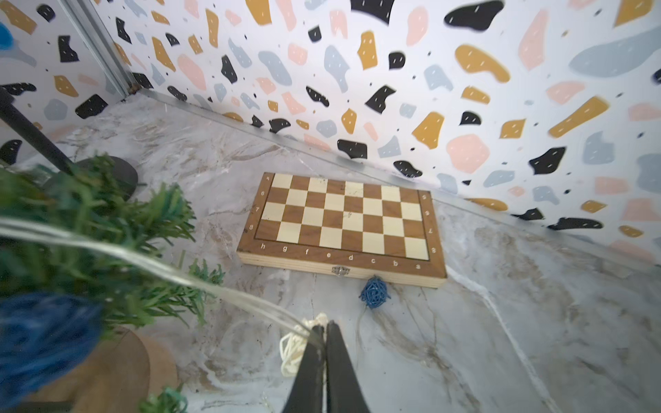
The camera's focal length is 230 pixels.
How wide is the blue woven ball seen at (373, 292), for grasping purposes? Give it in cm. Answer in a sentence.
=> The blue woven ball seen at (373, 292) measures 3.3 cm across.
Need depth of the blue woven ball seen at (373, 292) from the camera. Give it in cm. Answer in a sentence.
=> The camera sees the blue woven ball seen at (373, 292) at a depth of 25.8 cm.
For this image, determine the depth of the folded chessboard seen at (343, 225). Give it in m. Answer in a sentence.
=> The distance from the camera to the folded chessboard seen at (343, 225) is 0.289 m.
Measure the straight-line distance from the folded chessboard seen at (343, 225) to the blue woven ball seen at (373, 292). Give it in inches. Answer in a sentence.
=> The folded chessboard seen at (343, 225) and the blue woven ball seen at (373, 292) are 3.1 in apart.
